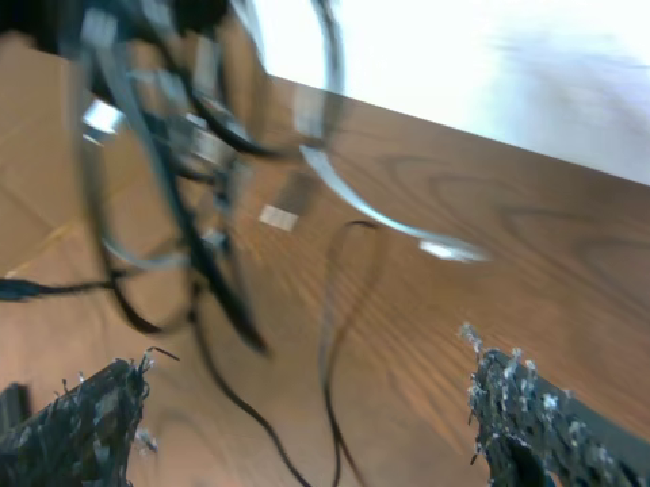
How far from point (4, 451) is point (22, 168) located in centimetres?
97.6

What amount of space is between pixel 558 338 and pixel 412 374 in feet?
0.461

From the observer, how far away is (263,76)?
41.67 inches

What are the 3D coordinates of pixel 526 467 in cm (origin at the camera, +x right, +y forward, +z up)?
(3.7, 8.4, -4.2)

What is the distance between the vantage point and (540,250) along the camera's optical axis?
1.616 feet

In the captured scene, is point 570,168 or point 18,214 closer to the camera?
point 570,168

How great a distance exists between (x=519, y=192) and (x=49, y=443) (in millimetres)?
572

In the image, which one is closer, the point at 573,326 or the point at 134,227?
the point at 573,326

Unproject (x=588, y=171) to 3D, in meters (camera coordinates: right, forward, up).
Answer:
(0.310, 0.538, 0.086)

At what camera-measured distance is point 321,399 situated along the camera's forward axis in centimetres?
46.9

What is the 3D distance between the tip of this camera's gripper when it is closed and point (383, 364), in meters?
0.393

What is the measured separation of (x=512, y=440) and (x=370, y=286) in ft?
1.507

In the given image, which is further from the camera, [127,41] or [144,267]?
[144,267]

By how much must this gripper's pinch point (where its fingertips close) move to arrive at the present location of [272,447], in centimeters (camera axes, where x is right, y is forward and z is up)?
(-4.8, 35.9, -17.8)

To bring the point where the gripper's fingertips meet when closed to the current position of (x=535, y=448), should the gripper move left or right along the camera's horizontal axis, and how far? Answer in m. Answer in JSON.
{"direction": "right", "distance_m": 0.042}

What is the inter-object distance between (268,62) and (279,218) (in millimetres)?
500

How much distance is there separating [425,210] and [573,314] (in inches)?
8.56

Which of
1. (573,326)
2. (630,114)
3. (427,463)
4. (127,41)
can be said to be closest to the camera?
(127,41)

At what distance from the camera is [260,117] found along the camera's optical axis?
0.931 metres

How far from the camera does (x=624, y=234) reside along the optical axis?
0.471m

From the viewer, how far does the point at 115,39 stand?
0.181 metres

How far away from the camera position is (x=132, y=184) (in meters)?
0.950

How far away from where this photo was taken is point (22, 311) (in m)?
0.783

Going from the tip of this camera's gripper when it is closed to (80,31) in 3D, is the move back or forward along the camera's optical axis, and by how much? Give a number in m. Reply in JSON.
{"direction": "forward", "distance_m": 0.083}

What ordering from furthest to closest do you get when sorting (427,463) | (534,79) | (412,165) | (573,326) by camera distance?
(412,165)
(534,79)
(573,326)
(427,463)

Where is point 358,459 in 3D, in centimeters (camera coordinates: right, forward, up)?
(3.1, 41.7, -20.4)

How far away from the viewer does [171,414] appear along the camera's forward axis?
52.2 centimetres
